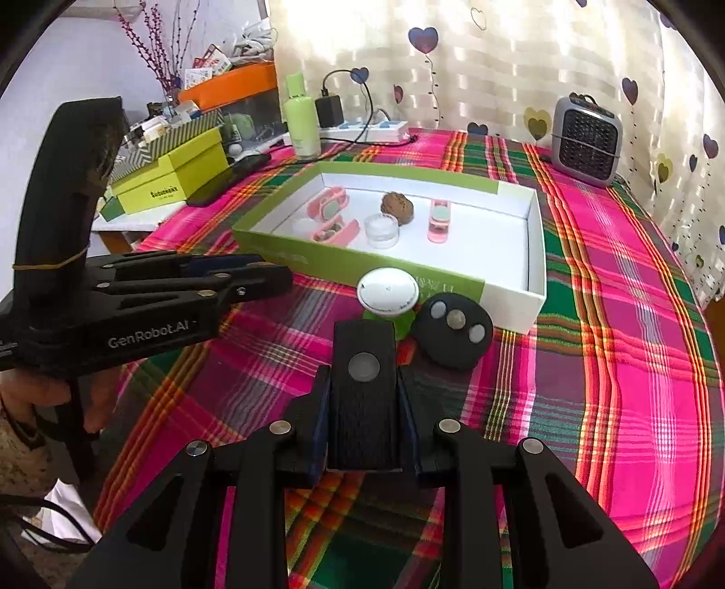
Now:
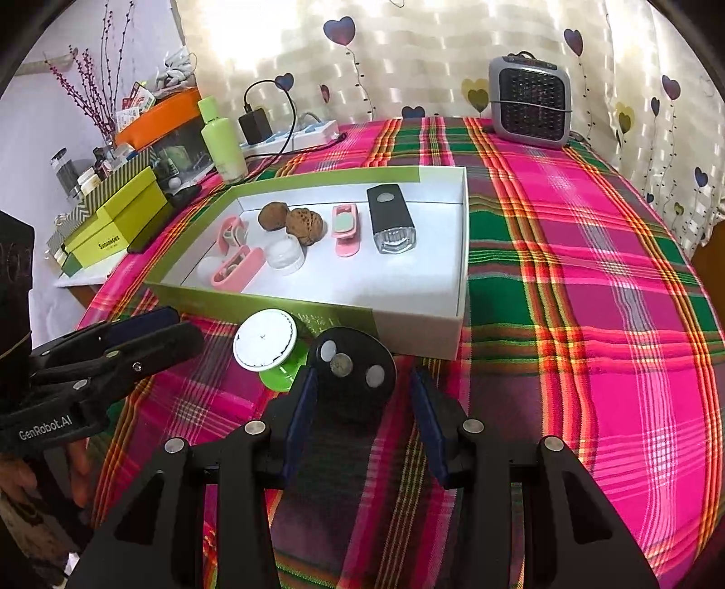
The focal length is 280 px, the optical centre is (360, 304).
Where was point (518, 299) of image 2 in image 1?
[568, 300]
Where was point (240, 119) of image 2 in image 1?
[317, 101]
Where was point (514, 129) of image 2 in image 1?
[568, 164]
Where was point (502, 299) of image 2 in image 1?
[557, 297]
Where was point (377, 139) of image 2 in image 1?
[447, 147]
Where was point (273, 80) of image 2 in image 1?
[349, 71]
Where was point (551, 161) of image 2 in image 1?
[596, 198]
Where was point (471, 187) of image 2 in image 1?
hidden
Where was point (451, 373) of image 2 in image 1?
[523, 344]
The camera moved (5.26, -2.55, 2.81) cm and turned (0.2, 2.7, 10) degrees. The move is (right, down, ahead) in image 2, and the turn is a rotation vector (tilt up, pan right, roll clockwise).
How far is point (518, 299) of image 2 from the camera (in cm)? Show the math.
In image 1: (568, 300)
Lens distortion: too large to triangulate
Depth ≈ 14.4 cm
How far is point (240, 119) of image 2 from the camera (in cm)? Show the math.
In image 1: (317, 101)
Lens distortion: too large to triangulate
Depth ≈ 40.1 cm
